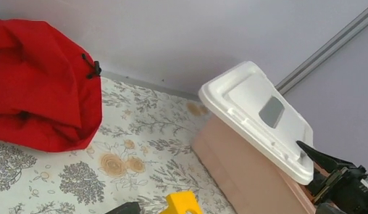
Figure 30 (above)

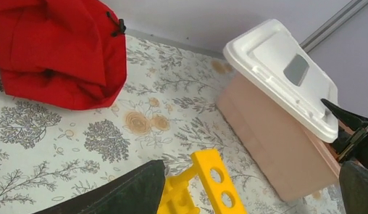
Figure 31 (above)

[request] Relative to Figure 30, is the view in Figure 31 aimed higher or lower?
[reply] lower
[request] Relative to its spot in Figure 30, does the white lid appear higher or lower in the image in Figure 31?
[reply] higher
